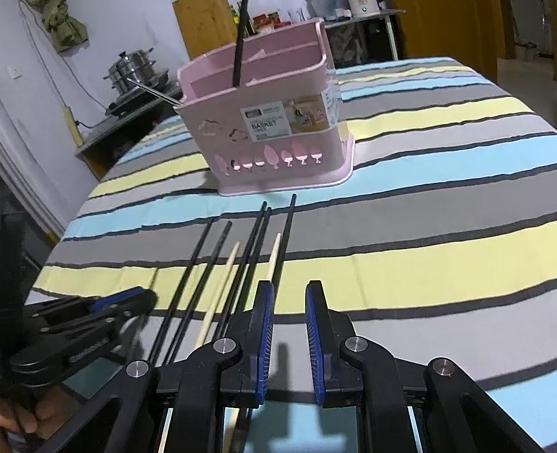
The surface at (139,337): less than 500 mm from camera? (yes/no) yes
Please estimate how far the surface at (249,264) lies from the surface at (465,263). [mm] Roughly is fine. 160
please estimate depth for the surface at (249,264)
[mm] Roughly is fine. 223
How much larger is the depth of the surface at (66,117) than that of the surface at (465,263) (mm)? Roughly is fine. 945
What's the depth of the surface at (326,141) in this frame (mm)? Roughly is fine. 232
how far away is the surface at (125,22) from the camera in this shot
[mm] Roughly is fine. 1195
